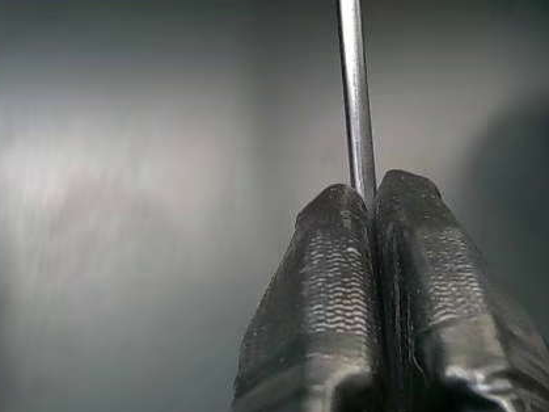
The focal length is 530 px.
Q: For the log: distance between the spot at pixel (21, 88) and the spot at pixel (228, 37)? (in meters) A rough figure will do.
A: 0.07
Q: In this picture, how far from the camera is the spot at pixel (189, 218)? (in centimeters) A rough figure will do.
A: 15
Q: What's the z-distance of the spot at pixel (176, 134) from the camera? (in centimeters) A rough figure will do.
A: 17
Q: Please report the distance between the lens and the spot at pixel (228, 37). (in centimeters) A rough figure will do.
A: 19
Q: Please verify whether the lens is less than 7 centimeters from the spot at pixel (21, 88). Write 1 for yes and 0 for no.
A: 0
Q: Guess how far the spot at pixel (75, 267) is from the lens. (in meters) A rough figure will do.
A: 0.14
